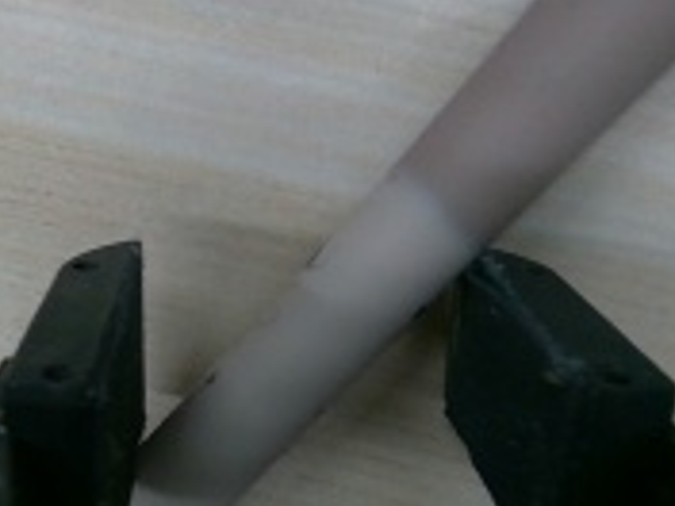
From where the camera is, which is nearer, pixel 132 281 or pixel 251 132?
pixel 132 281

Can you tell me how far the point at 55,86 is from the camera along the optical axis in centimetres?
11.5

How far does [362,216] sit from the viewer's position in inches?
4.00

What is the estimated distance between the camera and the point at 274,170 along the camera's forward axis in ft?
0.382

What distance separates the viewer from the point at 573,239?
0.118 meters

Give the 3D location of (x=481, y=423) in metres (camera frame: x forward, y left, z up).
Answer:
(0.089, -0.015, -0.018)

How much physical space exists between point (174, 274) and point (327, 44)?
0.039 meters

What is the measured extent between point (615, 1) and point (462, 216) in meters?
0.038

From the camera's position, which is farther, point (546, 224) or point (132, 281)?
point (546, 224)

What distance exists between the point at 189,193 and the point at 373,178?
26 millimetres

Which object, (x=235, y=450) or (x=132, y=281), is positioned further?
(x=235, y=450)

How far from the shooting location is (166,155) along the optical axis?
0.381 feet

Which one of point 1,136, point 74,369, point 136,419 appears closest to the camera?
point 74,369

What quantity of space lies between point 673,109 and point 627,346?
5.4 centimetres

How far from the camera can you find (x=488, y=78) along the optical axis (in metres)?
0.110

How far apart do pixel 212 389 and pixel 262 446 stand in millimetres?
10

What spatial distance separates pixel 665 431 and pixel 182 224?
0.223 feet

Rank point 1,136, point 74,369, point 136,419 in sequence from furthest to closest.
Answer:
point 1,136, point 136,419, point 74,369

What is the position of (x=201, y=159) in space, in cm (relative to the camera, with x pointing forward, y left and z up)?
(11.6, 1.9, 1.3)

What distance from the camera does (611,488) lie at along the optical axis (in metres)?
0.073

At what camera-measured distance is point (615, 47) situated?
108mm

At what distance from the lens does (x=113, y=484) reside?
7.4 cm

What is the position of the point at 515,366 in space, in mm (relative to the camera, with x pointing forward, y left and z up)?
(81, -16, -11)
